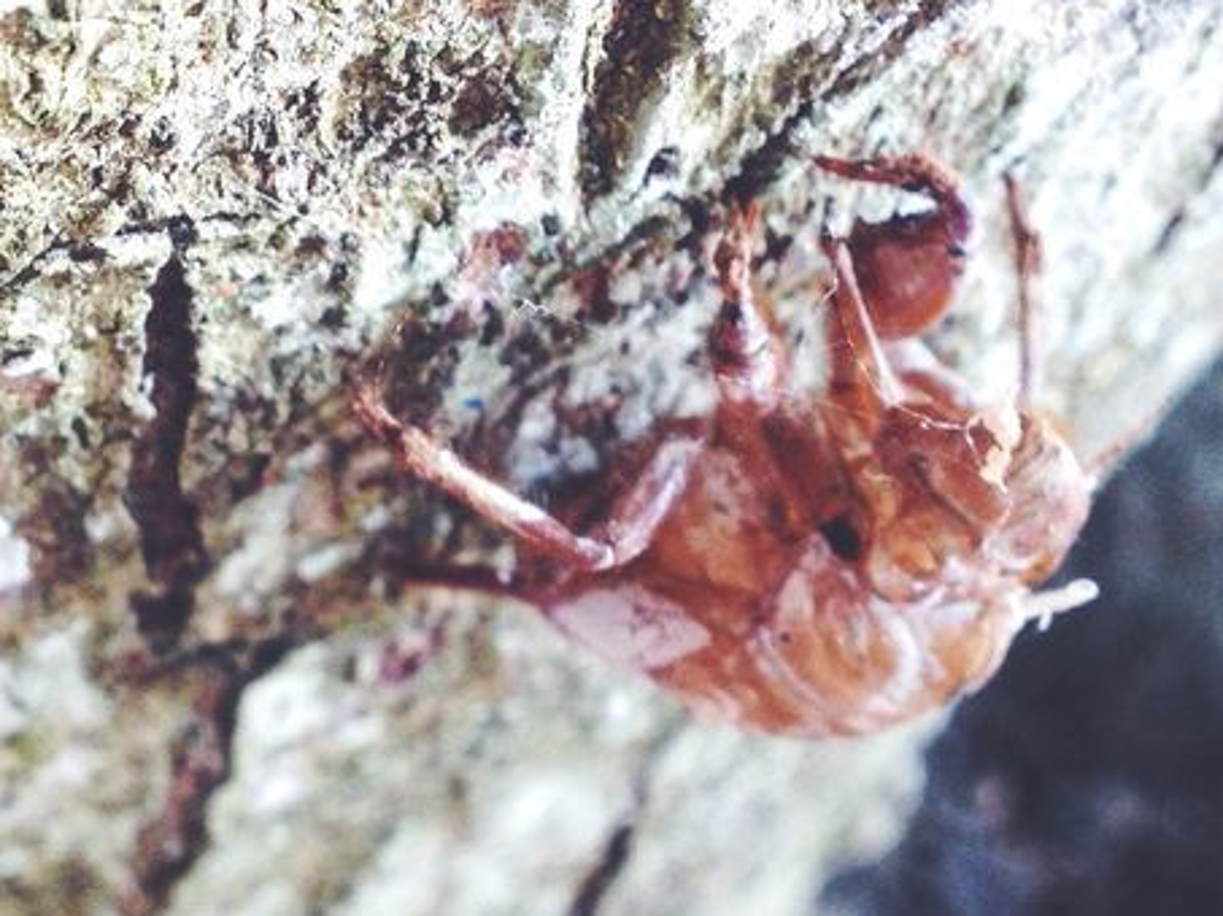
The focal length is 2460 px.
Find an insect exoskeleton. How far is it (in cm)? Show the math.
Position in the image: (813, 495)
Edge pixels: (419, 576), (1032, 385)
Apparent size = √((1032 − 419)² + (576 − 385)²) = 642 px
True size ≈ 2.7 cm
Depth = focal length × true size / apparent size = 2460 × 2.7 / 642 = 10.3 cm
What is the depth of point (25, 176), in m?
0.07
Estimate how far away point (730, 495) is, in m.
0.10
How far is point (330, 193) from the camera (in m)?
0.08
